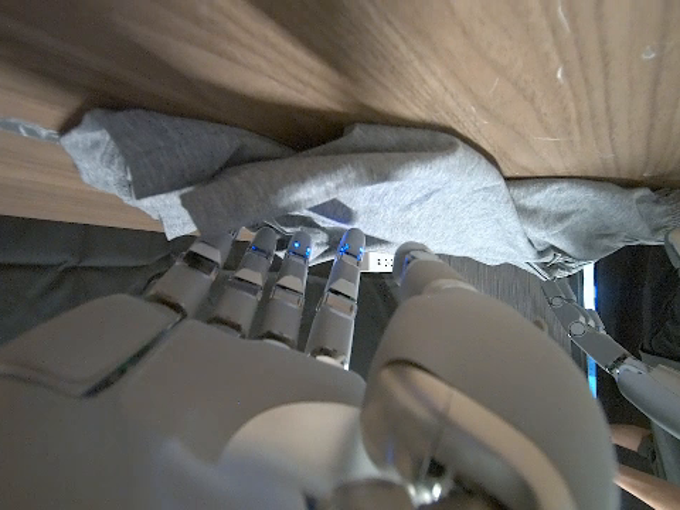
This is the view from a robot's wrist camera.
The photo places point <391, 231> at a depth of 213 mm.
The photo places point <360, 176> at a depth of 131 mm.
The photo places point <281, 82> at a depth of 116 mm.
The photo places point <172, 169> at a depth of 124 mm.
